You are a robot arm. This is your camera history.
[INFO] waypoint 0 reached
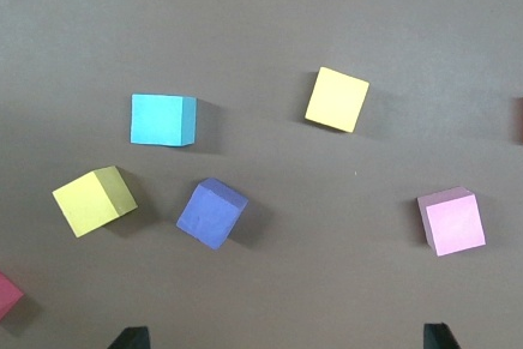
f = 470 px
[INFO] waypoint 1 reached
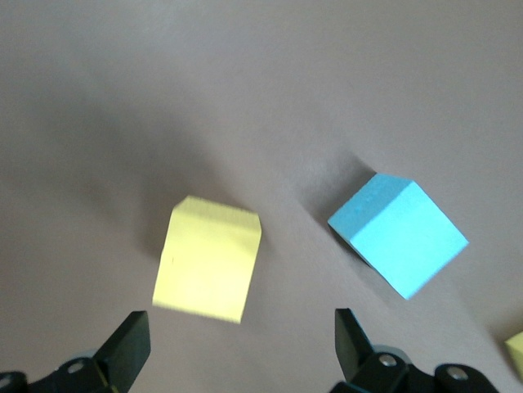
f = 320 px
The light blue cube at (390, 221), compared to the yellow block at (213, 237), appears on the right side in the image.
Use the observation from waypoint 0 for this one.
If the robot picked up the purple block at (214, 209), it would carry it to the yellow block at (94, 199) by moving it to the left in the frame.
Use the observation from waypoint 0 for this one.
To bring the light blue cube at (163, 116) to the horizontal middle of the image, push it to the right.
